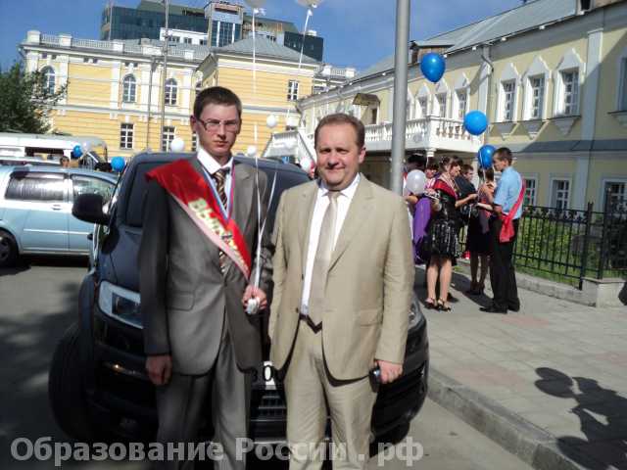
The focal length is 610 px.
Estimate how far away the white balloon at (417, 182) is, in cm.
773.4
